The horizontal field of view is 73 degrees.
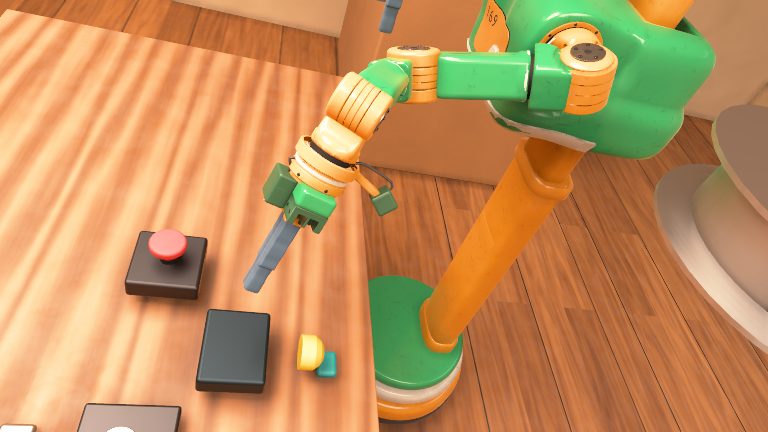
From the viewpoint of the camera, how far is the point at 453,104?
198.1 centimetres

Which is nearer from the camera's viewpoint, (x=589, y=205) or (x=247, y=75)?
(x=247, y=75)

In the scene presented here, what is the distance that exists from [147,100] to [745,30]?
3.374 m

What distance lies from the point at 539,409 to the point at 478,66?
51.12 inches

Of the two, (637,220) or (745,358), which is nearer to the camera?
(745,358)

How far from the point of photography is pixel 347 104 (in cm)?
50.1

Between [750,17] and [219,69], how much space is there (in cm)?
317.3

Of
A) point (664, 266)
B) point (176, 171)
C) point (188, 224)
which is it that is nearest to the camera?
point (188, 224)

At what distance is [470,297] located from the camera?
1.247 metres

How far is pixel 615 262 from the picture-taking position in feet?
7.256

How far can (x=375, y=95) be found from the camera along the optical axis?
1.658 feet

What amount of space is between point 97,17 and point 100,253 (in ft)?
6.872

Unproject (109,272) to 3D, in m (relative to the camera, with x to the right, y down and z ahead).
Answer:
(-0.372, 0.077, 0.705)

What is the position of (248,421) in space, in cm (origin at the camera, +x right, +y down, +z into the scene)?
(-16.3, 24.7, 62.5)

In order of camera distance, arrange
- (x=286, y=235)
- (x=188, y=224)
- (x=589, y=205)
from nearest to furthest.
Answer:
(x=286, y=235) < (x=188, y=224) < (x=589, y=205)

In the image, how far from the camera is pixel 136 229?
76.3 centimetres

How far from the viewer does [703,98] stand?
11.018 ft

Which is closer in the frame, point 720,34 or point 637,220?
point 637,220

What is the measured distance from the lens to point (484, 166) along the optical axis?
2233mm

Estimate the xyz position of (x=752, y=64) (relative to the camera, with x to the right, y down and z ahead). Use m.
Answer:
(2.262, -0.930, 3.195)

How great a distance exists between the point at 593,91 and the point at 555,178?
352 millimetres

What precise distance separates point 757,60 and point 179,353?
374.7 cm

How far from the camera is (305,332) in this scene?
0.727 meters
